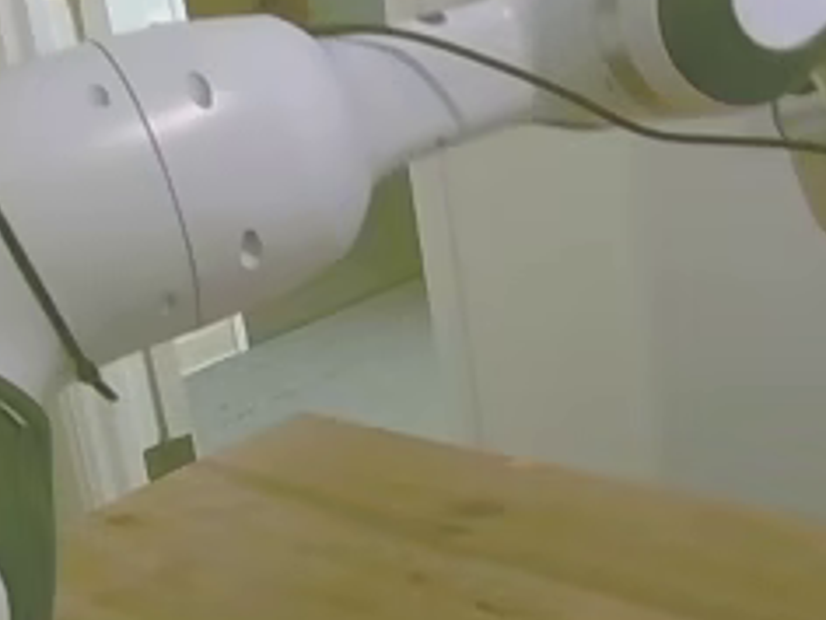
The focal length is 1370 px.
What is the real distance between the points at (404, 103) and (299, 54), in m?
0.128
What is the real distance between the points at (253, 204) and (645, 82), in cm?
20.1
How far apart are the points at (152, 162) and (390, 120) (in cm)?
16.6
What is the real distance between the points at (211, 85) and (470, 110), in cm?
19.8
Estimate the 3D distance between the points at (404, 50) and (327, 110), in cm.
13.5
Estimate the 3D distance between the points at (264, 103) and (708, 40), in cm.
18.9
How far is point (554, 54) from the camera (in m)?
0.630
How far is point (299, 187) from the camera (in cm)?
46.8
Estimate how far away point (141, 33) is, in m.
0.471
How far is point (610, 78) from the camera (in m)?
0.607
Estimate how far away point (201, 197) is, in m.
0.448
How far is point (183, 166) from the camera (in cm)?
44.5
